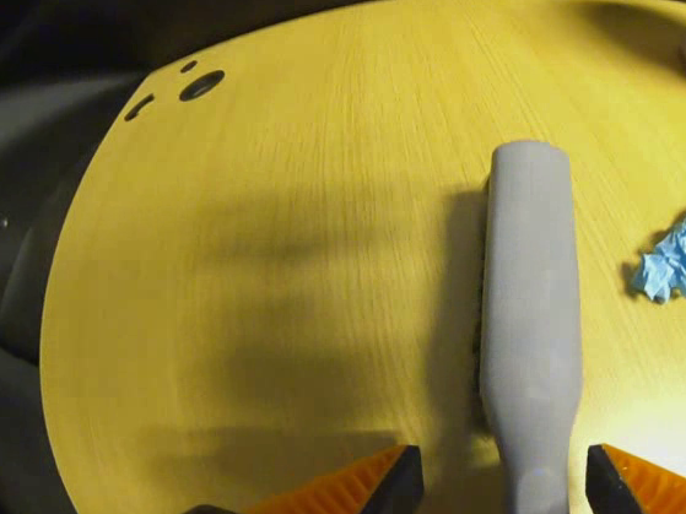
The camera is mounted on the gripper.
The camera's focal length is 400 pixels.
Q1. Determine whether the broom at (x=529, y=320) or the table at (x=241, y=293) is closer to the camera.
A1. The broom, I think.

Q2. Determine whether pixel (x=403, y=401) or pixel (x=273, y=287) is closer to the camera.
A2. Pixel (x=403, y=401), I think.

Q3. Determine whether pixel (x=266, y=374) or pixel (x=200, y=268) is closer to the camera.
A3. Pixel (x=266, y=374), I think.

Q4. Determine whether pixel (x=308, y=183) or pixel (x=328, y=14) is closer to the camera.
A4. Pixel (x=308, y=183), I think.

